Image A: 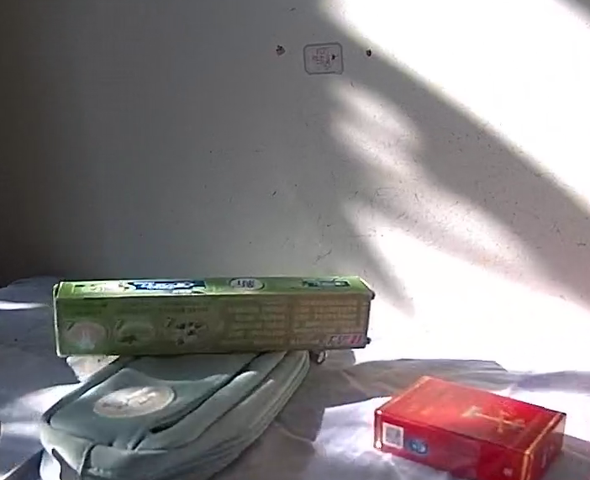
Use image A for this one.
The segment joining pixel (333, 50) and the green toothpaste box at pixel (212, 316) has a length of 0.235 meters.
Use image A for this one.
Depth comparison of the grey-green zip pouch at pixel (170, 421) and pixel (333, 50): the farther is pixel (333, 50).
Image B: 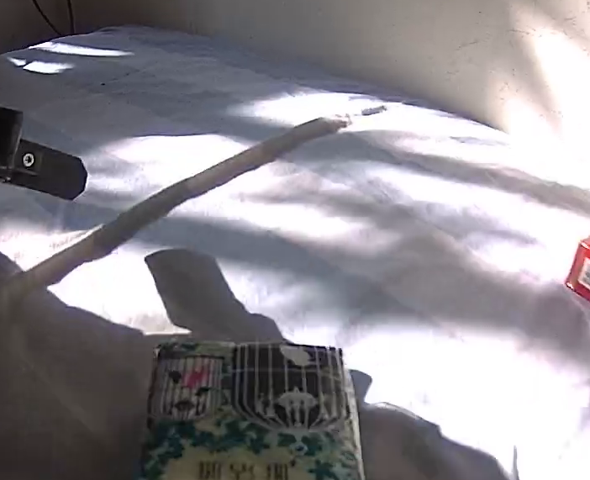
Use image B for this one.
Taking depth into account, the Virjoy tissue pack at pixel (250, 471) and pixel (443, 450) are 0.072 meters apart.
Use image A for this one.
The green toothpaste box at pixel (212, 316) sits 0.389 meters from the camera.
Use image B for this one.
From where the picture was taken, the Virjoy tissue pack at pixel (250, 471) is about 0.117 meters away.
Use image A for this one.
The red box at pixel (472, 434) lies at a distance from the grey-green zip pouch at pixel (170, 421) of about 0.150 meters.
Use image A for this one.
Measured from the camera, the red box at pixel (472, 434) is 0.287 meters away.
